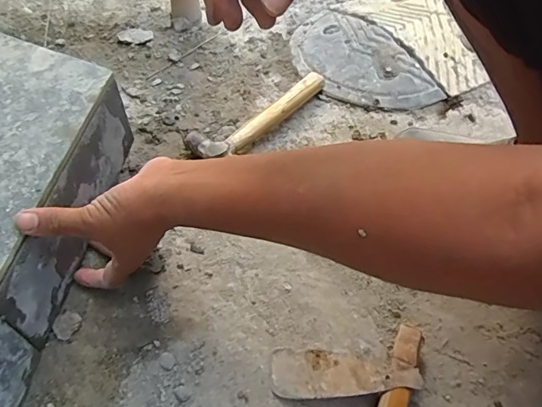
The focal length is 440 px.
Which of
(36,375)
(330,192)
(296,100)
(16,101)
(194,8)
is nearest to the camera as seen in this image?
(330,192)

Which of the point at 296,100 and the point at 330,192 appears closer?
the point at 330,192

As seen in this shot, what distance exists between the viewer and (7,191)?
347 millimetres

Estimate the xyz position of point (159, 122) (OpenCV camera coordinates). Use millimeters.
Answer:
(-175, -126, 680)

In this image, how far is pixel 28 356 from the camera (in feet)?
1.137

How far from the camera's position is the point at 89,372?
36.3 cm

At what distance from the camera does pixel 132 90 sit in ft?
2.436

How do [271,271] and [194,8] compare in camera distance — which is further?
[194,8]

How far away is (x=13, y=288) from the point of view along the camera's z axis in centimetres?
31.8

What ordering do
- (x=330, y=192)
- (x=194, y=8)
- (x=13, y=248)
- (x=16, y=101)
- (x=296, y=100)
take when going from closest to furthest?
(x=330, y=192), (x=13, y=248), (x=16, y=101), (x=296, y=100), (x=194, y=8)

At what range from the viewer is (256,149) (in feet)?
2.162

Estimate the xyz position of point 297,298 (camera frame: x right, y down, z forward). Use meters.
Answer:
(0.026, 0.096, 0.451)

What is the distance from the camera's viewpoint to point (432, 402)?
16.92 inches

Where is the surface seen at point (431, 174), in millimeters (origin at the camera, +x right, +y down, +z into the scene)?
(85, -15, 244)

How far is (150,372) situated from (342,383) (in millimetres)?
166

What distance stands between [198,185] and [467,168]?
0.558 feet

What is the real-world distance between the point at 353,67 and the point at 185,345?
551 mm

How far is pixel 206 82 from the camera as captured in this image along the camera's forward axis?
2.522ft

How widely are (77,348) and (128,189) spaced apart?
15.5 cm

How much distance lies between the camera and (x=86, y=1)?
953 millimetres

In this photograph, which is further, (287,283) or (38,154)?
(287,283)

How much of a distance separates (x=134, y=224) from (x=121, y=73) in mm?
535

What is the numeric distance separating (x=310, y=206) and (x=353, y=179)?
30 mm
